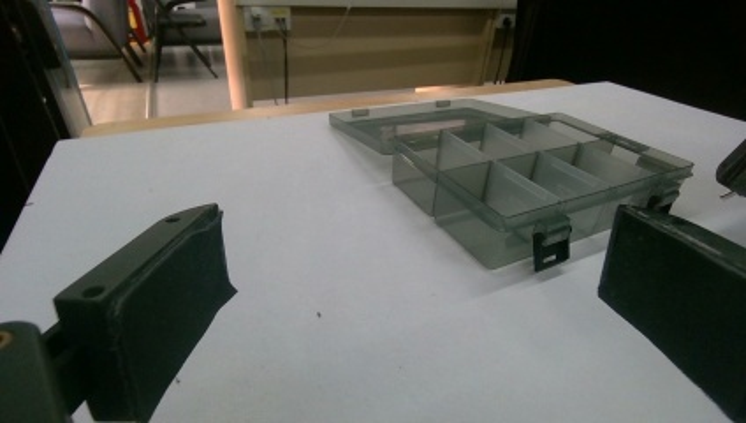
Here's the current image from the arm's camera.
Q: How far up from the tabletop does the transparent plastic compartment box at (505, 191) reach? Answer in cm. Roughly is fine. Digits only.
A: 5
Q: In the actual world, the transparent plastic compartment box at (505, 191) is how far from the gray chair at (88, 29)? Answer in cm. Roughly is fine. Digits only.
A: 339
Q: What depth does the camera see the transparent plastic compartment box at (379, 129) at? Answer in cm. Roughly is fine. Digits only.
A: 43
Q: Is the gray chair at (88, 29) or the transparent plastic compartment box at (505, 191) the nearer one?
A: transparent plastic compartment box
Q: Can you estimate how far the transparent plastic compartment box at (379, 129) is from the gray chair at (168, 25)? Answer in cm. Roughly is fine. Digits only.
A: 337
